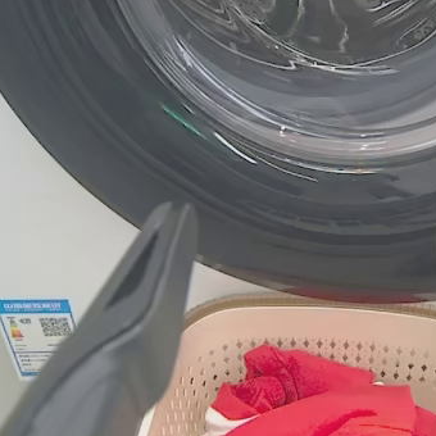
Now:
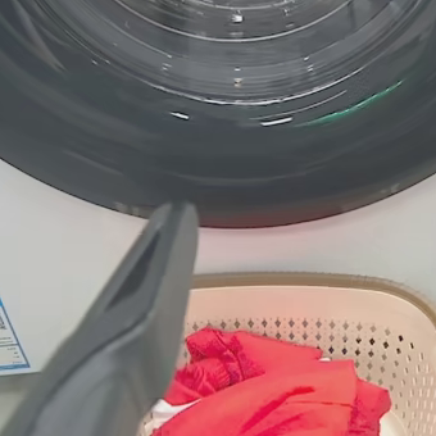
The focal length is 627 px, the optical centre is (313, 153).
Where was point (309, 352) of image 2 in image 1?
[363, 374]
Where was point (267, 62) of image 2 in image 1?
[335, 93]
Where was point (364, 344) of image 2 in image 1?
[416, 370]
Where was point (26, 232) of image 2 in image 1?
[96, 244]
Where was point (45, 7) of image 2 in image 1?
[136, 34]
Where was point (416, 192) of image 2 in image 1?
out of view
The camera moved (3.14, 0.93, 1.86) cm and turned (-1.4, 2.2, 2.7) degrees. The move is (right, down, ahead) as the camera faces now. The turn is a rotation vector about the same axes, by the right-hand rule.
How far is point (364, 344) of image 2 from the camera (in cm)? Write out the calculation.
Match in image 1: (416, 370)
Lens distortion: small
Without the rotation = (416, 370) rotated by (1.4, -2.2, -2.7) degrees = (400, 347)
Shift in x = 400 - 364 = 36 px
Pixels from centre = 400 - 313 = 87 px
Depth = (focal length * move right - pixels from centre * move ahead) / shift = (627 * 3.14 - 87 * 1.86) / 36 = (1968.78 - 161.82) / 36 = 1806.96 / 36 = 50.2 cm
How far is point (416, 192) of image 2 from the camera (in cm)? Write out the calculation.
Match in image 1: out of view, so can't triangulate
Estimated depth ≈ 48.3 cm
